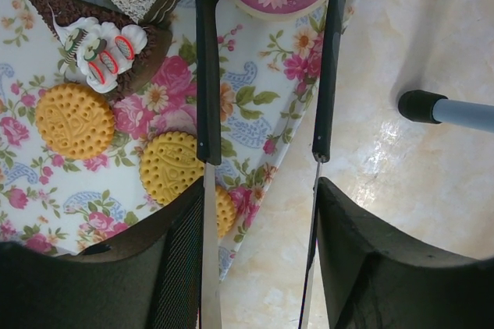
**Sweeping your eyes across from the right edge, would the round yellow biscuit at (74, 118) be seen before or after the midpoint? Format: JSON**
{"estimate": "after"}

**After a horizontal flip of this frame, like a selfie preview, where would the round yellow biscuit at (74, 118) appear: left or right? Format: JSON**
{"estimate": "right"}

